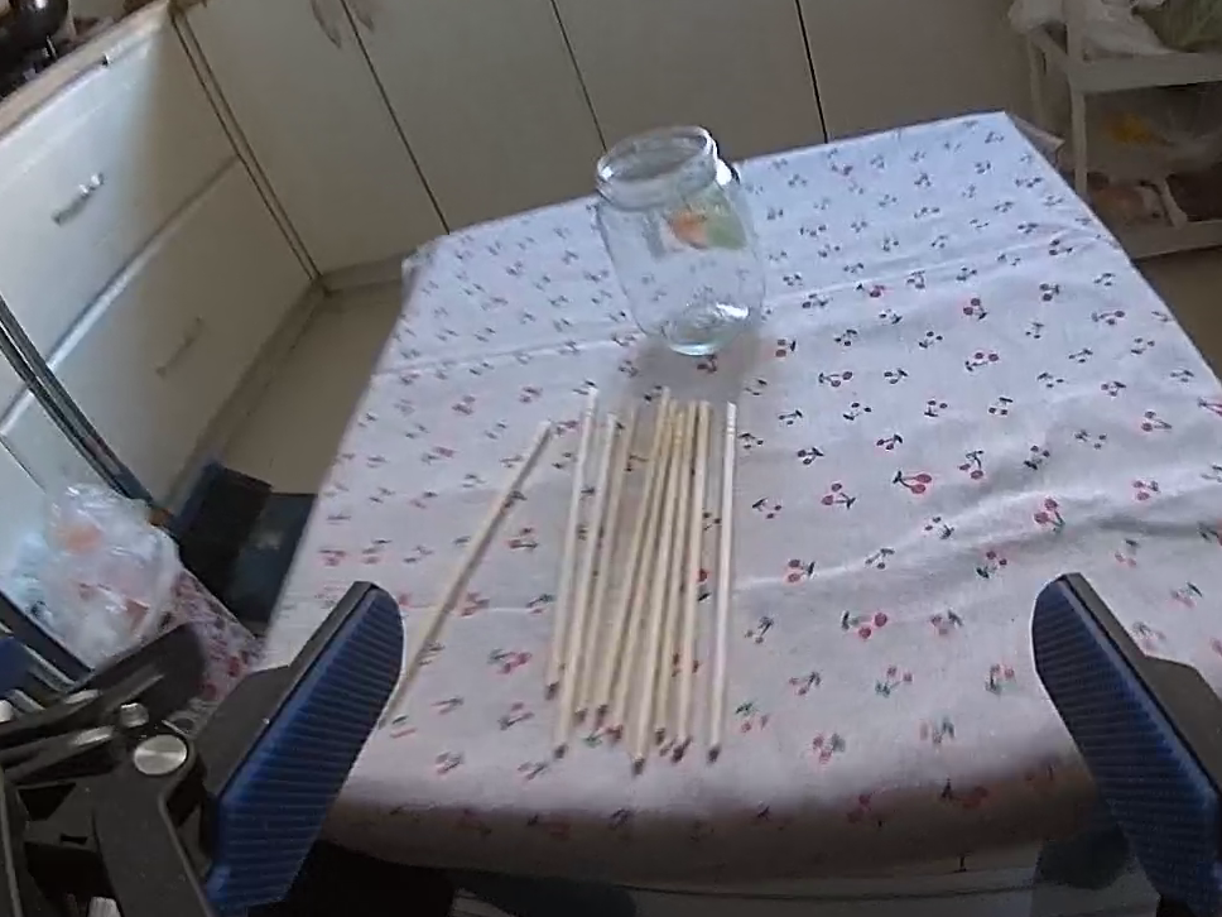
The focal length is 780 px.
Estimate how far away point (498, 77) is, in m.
1.208
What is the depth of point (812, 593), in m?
0.320
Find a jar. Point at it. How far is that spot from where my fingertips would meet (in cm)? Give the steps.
Where the fingertips would meet: pixel (725, 588), depth ≈ 12.9 cm
Jar: pixel (673, 209), depth ≈ 40.0 cm
Ahead = object depth − fingertip depth = 40.0 − 12.9 = 27.1 cm
Right of the fingertips ≈ -2.5 cm
Down from the fingertips ≈ -12.3 cm
Straight-line distance = √(ahead² + right² + down²) = √(27.1² + (-2.5)² + (-12.3)²) = 29.9 cm
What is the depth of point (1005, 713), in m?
0.253
